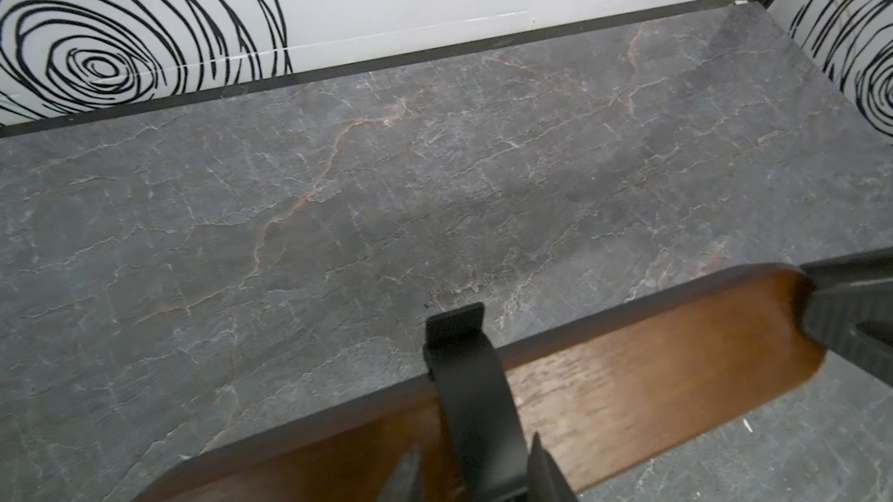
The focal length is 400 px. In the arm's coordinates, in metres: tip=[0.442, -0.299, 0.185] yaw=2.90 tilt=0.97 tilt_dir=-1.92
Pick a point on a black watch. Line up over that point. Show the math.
Black watch: pixel (471, 395)
Spot straight below the gripper: (467, 467)
Gap right in the image ≈ 0.001 m
Gap up in the image ≈ 0.017 m
Image right, in the arm's axes = (cos(yaw), sin(yaw)) = (cos(2.90), sin(2.90)) = (-0.971, 0.239)
Image up, in the arm's axes = (-sin(yaw), cos(yaw)) = (-0.239, -0.971)
Move = gap right · image right + gap up · image up = 0.001 · (-0.971, 0.239) + 0.017 · (-0.239, -0.971) = (-0.005, -0.016) m
New position = tip + move = (0.442, -0.299) + (-0.005, -0.016) = (0.437, -0.315) m
Distance to move = √((-0.005)² + (-0.016)²) = 0.017 m
Lined up before moving (within 0.02 m)? 0.017 < 0.02, so yes
